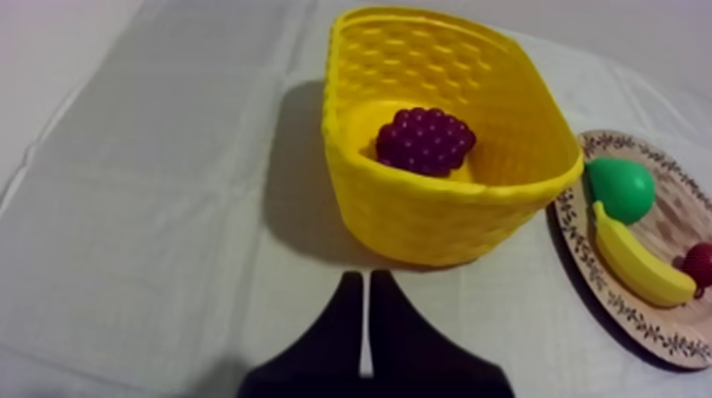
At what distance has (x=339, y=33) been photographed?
0.35 m

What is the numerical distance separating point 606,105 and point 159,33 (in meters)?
0.67

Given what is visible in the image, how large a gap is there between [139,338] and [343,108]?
0.28 metres

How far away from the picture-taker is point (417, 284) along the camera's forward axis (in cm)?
31.8

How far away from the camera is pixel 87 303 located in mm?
264

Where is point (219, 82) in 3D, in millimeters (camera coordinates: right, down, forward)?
(-156, -137, 437)

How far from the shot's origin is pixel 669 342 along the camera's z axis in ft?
0.95

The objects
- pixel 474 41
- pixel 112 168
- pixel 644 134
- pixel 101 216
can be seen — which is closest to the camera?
pixel 101 216

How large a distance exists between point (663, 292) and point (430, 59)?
1.113 ft

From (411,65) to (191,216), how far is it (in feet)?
0.88

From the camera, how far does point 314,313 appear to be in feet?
0.95

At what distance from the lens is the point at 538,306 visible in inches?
12.46

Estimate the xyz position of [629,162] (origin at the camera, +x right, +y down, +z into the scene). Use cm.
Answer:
(29.2, -4.2, 36.5)

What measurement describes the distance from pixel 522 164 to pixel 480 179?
5.7 centimetres

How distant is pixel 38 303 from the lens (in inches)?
9.98

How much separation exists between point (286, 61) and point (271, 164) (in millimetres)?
170

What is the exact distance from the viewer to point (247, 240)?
32.1 cm

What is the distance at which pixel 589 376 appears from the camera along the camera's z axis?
0.28m

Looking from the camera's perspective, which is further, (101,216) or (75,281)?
(101,216)

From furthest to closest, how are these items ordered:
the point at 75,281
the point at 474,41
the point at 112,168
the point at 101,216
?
the point at 474,41, the point at 112,168, the point at 101,216, the point at 75,281

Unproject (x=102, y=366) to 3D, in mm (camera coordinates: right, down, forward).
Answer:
(-183, 119, 237)

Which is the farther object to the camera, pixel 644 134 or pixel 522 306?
pixel 644 134

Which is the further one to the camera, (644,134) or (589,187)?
(644,134)
